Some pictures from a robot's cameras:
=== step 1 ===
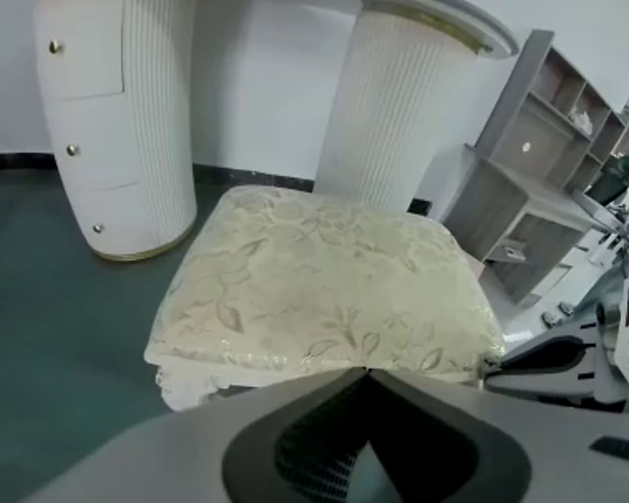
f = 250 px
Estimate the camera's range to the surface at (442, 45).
33.9 cm
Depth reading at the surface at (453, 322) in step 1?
21.6 cm
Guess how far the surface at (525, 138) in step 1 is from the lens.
93.3 cm
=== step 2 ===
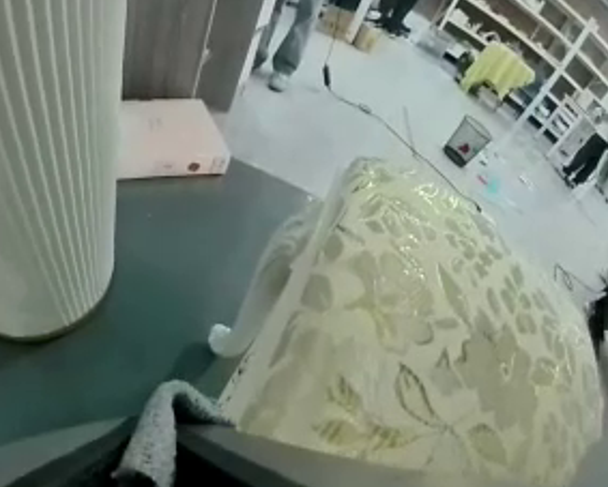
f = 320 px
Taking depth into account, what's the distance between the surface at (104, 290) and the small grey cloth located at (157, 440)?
47.4 cm
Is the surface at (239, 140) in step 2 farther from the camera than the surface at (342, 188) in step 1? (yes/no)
Yes
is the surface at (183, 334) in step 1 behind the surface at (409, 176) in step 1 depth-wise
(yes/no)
No
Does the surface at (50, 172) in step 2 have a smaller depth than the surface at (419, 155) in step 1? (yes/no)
Yes
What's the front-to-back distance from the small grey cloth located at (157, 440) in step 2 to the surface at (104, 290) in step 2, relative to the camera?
38.1 cm
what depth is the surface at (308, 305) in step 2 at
15.3 cm
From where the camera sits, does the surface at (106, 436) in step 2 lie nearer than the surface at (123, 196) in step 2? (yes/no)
Yes
